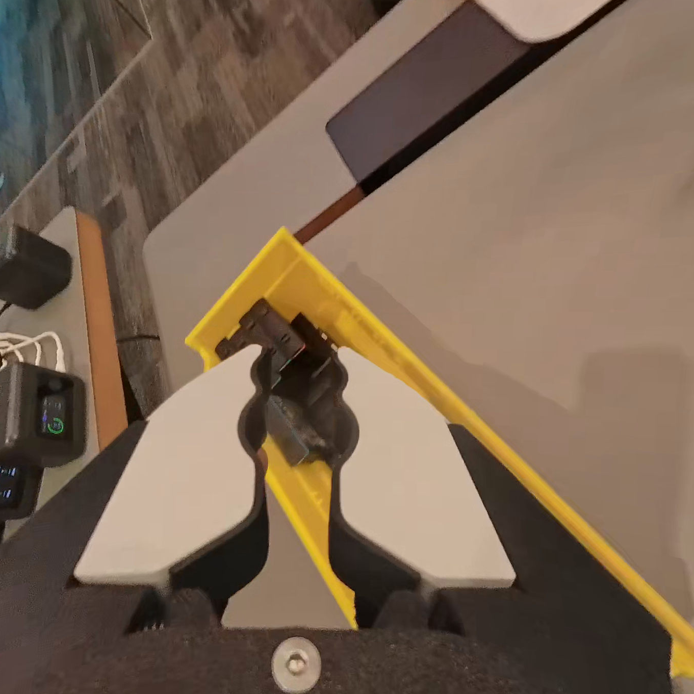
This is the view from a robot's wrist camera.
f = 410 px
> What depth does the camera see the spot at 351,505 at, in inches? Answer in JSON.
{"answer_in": 2.9}
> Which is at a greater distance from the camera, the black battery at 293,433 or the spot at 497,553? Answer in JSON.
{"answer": "black battery at 293,433"}
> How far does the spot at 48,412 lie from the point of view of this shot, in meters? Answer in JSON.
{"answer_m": 0.299}
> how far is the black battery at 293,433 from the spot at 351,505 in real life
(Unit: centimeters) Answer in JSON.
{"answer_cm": 18.3}
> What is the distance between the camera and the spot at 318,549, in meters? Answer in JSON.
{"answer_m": 0.199}
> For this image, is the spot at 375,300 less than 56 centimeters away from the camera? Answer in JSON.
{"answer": true}
